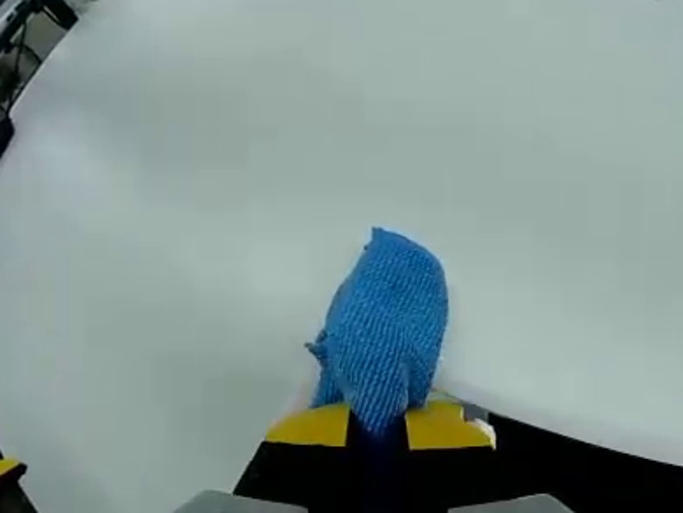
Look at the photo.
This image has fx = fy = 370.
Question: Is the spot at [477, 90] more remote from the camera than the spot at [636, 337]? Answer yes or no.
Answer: yes

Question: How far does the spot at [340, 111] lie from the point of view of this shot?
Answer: 19.0 centimetres

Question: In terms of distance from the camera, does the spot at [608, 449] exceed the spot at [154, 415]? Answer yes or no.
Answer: no

